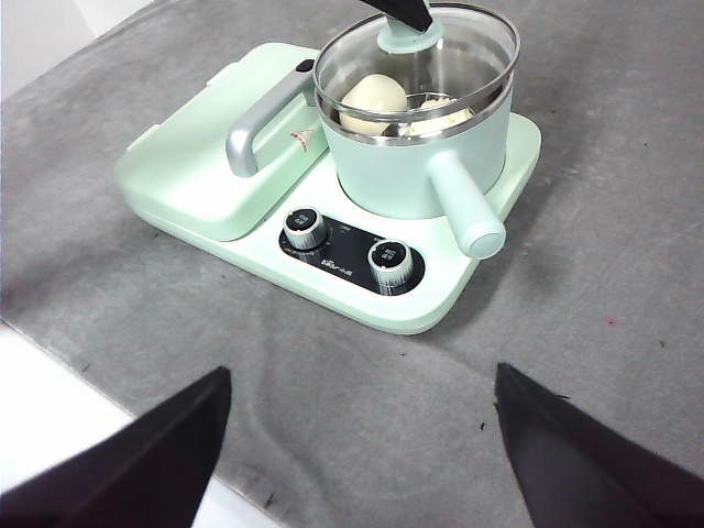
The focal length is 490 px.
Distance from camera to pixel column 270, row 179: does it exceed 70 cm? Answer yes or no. no
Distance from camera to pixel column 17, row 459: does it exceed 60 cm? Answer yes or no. no
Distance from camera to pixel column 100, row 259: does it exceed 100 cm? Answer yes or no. no
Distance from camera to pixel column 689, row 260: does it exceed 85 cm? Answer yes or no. no
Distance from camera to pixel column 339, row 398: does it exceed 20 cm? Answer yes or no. yes
